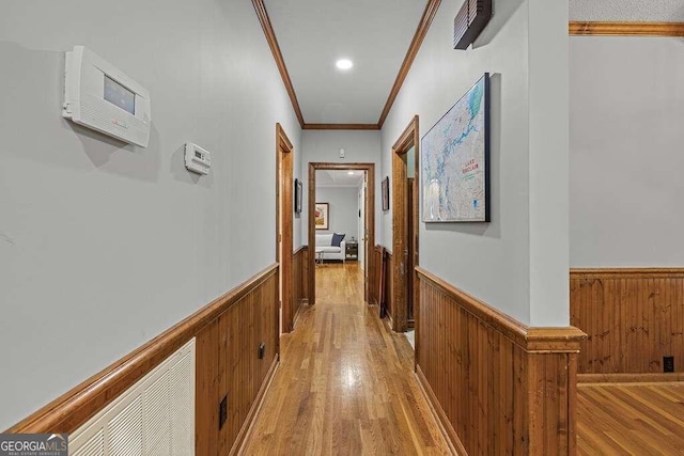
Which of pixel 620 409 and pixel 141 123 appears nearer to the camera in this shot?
pixel 141 123

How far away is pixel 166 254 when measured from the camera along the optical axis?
107 centimetres

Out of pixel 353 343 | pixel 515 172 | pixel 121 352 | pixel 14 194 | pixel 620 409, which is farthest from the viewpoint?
pixel 353 343

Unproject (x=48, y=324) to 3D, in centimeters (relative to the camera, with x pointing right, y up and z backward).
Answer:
(-54, -18, -63)

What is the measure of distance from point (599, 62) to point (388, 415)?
291 centimetres

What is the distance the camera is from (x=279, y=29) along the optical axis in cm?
248

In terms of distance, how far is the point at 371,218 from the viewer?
5000 millimetres

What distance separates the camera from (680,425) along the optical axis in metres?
1.99

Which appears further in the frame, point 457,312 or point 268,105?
point 268,105

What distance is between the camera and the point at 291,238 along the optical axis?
152 inches

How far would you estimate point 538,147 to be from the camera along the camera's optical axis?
1148 millimetres

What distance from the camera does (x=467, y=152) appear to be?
1.61 m

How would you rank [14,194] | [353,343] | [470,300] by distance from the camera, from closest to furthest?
[14,194] → [470,300] → [353,343]

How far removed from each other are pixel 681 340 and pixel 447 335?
197cm

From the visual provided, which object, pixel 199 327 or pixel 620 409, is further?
pixel 620 409

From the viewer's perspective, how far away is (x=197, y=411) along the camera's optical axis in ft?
4.14

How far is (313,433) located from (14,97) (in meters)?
2.01

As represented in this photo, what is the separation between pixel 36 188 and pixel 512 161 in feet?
4.39

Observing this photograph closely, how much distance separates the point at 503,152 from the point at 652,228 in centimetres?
210

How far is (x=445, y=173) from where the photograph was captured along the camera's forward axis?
6.40ft

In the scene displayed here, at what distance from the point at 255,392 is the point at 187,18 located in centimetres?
201

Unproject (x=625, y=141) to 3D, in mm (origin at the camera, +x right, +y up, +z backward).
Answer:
(2088, 637, -2541)

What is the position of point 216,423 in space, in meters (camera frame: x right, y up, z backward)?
(-0.53, -0.83, -1.47)
